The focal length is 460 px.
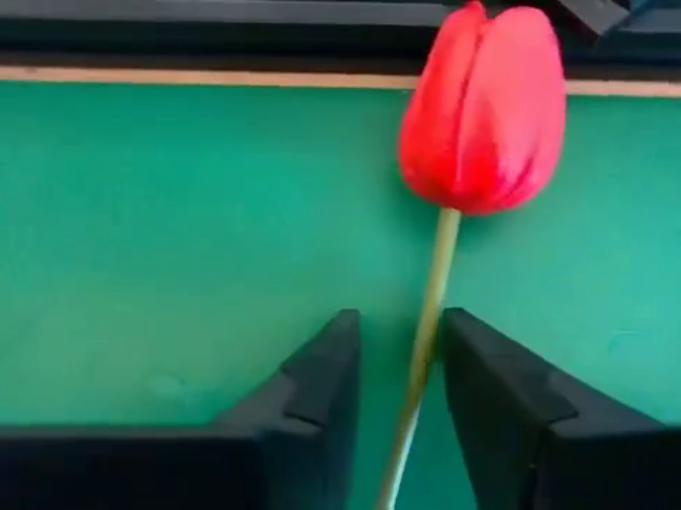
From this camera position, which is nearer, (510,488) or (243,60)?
(510,488)

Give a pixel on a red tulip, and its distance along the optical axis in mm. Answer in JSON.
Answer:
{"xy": [483, 105], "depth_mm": 85}

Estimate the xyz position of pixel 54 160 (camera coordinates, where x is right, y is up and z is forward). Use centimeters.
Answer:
(-7.5, 2.5, 12.3)

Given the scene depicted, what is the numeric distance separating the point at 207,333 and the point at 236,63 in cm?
7.2

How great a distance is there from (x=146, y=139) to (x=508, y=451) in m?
0.11

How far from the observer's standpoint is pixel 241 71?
0.409 ft

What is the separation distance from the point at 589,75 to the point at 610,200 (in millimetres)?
33

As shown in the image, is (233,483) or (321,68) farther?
(321,68)

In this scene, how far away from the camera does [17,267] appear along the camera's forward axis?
117 mm

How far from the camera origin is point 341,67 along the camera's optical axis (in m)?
0.12

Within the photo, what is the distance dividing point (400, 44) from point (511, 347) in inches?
3.13

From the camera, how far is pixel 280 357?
10.9 centimetres

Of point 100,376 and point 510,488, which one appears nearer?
point 510,488

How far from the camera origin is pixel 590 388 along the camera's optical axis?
0.213 ft

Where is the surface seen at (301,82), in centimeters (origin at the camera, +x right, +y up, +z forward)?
(-1.0, 4.6, 12.3)

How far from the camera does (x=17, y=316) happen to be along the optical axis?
11.5cm

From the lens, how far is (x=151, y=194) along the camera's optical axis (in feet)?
0.39

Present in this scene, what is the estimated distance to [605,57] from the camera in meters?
0.11
